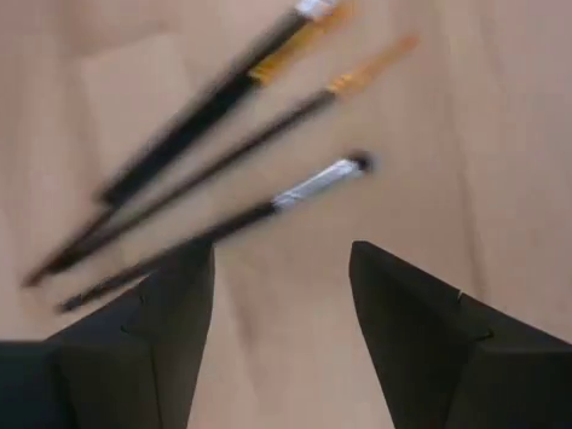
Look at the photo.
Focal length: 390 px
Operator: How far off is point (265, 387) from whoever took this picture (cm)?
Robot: About 15.9 cm
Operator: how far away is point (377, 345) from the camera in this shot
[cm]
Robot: About 9.3 cm
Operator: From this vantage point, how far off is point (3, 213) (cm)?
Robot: About 16.1 cm
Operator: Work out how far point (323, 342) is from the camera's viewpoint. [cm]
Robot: About 15.5 cm
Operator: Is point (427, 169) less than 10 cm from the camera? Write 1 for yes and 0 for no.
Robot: 0
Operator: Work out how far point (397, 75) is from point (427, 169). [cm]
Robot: About 3.5 cm
